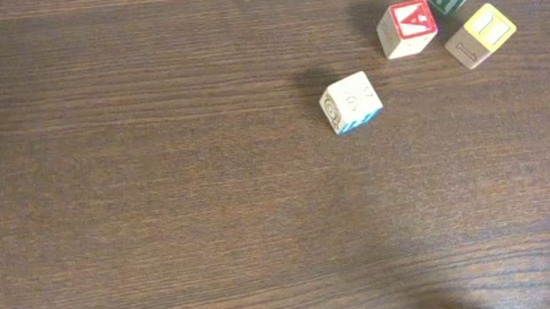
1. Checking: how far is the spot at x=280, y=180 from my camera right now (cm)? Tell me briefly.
The spot at x=280, y=180 has a depth from the camera of 32.6 centimeters.
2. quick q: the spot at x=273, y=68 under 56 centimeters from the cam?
Yes.
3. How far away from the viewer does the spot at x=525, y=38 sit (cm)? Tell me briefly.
The distance from the camera to the spot at x=525, y=38 is 37.8 centimeters.
